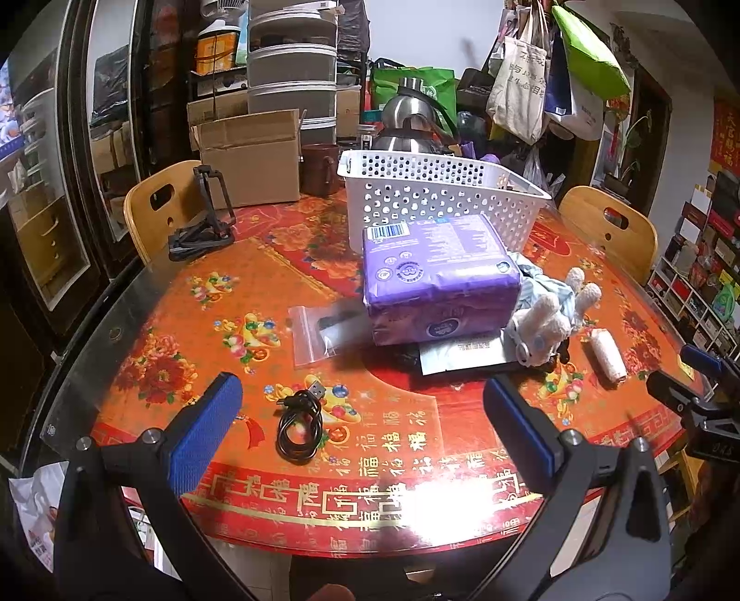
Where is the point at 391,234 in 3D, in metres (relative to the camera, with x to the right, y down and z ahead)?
(0.025, -0.050, 0.238)

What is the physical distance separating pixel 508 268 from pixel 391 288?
89 millimetres

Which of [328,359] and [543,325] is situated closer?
[543,325]

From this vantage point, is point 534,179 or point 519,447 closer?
point 519,447

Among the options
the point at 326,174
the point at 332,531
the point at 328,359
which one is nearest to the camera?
the point at 332,531

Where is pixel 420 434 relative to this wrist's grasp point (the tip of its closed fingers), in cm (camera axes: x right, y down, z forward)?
(4.6, 7.7, 7.0)

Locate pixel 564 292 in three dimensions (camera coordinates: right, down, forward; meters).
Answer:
(0.188, 0.000, 0.217)

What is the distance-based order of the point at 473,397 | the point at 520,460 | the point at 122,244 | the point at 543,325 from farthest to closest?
the point at 122,244, the point at 473,397, the point at 543,325, the point at 520,460

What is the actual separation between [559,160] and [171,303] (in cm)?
129.2

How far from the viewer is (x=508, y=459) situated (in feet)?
0.577

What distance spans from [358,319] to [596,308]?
364mm

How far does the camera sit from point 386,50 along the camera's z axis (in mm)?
1066

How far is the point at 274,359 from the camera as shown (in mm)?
254

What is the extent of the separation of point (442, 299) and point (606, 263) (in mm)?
528

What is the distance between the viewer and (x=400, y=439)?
0.197 metres

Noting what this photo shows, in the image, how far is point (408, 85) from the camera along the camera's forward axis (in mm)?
486

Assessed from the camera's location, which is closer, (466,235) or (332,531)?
(332,531)

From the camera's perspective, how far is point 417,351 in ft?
0.790

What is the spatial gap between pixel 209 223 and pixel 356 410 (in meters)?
0.369

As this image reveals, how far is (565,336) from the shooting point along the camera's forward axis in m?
0.182

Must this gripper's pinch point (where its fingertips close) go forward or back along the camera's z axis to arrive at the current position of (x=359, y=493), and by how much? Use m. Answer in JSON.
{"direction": "forward", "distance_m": 0.031}

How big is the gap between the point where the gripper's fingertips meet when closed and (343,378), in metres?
0.119

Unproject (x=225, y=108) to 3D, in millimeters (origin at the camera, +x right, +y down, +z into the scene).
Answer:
(-534, -716, 841)

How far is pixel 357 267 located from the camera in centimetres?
38.0

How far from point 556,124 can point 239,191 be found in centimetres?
112.6

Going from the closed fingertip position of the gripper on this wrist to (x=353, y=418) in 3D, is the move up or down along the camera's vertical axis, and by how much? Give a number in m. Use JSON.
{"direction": "down", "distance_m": 0.066}

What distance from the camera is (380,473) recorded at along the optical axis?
0.175 m
